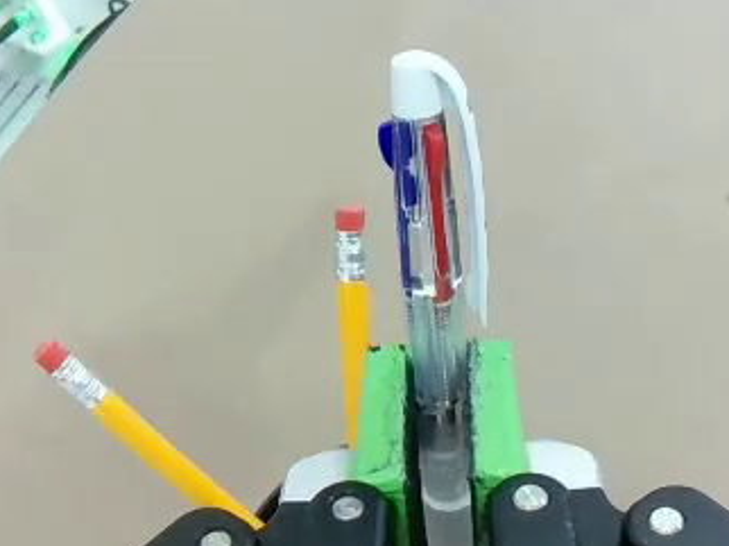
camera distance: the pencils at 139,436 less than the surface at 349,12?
Yes

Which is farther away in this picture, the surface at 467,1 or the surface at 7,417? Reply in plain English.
The surface at 467,1 is further away.

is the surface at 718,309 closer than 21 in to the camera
Yes

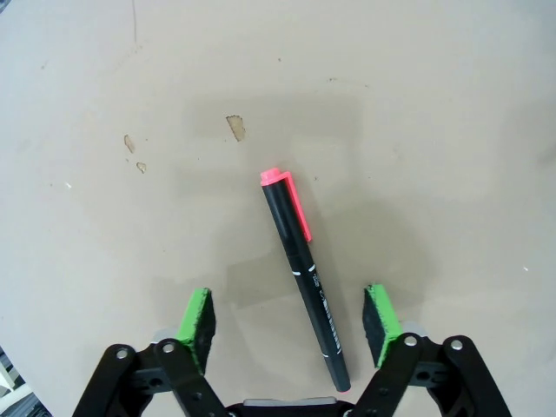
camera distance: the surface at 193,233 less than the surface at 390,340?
No

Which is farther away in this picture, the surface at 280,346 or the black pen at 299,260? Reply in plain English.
The surface at 280,346 is further away.

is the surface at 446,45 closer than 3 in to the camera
No

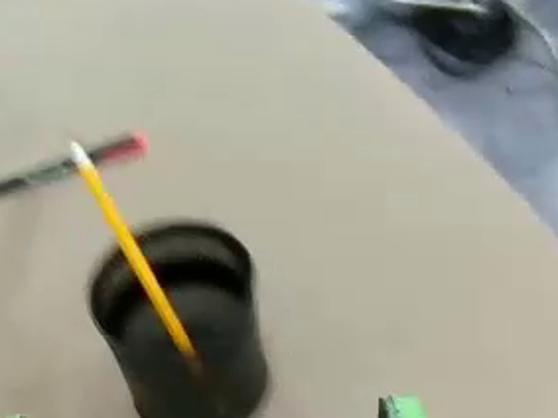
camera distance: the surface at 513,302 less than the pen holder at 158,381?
No

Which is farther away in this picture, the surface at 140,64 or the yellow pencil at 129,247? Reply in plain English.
The surface at 140,64 is further away.

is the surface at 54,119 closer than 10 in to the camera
No

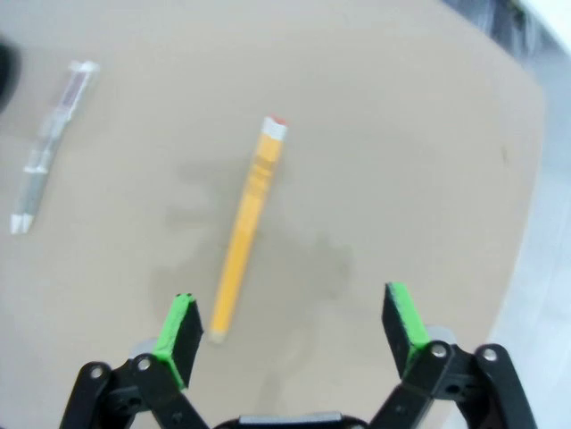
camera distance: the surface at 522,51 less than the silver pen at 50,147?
No

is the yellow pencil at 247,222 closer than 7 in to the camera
No

